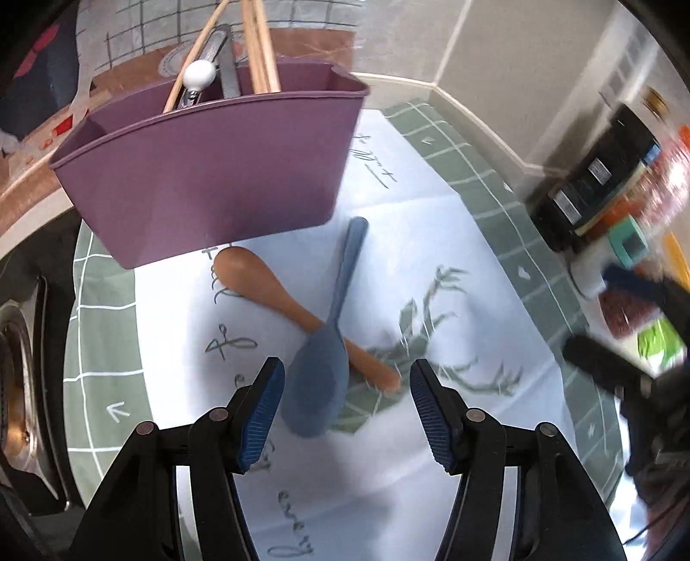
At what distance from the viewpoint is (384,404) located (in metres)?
0.147

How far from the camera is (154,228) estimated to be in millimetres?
132

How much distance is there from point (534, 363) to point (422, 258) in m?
0.132

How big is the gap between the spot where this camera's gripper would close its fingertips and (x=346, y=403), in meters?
0.033

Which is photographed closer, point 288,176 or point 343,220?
point 288,176

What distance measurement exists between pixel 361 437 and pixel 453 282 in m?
0.134

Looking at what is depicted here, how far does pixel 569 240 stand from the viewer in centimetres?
23.3

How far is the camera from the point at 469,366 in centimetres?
16.8

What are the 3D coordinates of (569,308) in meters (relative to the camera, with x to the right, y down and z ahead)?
(0.233, 0.018, 0.203)

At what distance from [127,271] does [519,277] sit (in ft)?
1.102

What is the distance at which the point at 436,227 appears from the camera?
22.0 cm

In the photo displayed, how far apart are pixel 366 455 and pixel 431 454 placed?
0.041 meters

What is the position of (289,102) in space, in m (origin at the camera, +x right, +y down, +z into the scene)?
(-0.027, -0.089, 0.101)

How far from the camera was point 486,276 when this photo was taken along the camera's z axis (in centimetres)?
20.8

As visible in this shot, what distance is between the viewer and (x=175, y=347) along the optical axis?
137 millimetres

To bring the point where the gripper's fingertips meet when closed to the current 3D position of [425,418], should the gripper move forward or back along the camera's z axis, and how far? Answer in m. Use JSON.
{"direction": "back", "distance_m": 0.040}

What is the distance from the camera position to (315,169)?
14.7cm

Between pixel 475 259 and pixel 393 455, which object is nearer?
pixel 393 455

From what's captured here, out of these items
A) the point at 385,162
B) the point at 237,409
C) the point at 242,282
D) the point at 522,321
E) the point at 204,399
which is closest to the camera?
the point at 237,409

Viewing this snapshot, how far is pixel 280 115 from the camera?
4.15 inches

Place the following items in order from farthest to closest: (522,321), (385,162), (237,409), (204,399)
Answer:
(385,162) → (522,321) → (204,399) → (237,409)

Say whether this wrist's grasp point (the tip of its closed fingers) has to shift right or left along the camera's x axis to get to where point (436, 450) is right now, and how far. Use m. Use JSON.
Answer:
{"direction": "right", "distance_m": 0.031}

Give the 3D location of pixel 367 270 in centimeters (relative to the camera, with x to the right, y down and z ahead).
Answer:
(1.5, -1.5, 18.7)

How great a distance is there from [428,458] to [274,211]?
185 millimetres

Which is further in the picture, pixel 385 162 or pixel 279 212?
pixel 385 162

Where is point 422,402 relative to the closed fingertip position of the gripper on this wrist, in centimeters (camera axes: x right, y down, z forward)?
(3.1, 0.9, -3.4)

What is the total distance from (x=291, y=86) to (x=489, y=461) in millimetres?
226
